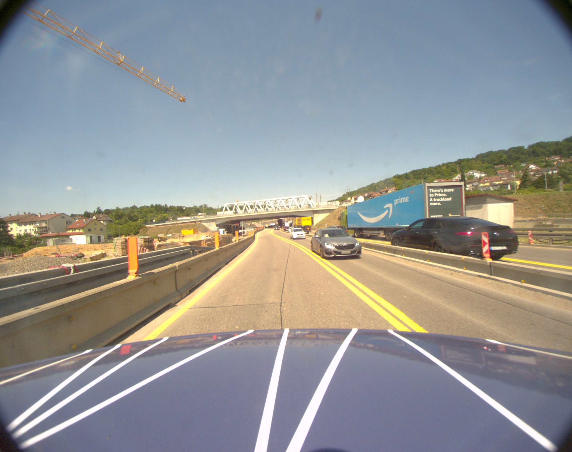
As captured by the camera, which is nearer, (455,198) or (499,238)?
(499,238)

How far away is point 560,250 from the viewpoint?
9.06 metres

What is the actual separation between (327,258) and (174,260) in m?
6.86

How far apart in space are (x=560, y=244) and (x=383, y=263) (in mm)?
10479

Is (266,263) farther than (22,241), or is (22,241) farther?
(22,241)

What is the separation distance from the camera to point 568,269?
19.5 feet

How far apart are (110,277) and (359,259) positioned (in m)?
8.74

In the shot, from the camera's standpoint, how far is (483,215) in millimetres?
25772

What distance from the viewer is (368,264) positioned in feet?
26.8

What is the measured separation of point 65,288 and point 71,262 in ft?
76.7

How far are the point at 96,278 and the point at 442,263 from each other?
8.67 m

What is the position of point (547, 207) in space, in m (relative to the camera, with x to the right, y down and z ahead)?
(66.35, -4.59, 50.72)

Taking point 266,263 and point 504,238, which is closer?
point 504,238

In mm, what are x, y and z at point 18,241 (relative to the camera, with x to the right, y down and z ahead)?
(-93655, 5484, 71000)

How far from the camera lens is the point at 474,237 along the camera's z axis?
5469 mm

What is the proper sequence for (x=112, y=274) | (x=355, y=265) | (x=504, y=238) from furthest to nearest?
(x=355, y=265) > (x=504, y=238) > (x=112, y=274)

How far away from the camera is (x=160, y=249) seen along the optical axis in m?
19.1

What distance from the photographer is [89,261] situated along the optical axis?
20.5 metres

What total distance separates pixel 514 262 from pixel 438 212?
22.6 feet

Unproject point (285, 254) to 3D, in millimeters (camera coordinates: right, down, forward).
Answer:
(-9, 1772, 12343)

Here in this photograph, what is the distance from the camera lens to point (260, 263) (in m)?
9.66

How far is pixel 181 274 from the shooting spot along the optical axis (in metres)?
4.96

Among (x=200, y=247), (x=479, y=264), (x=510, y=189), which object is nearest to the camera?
(x=479, y=264)
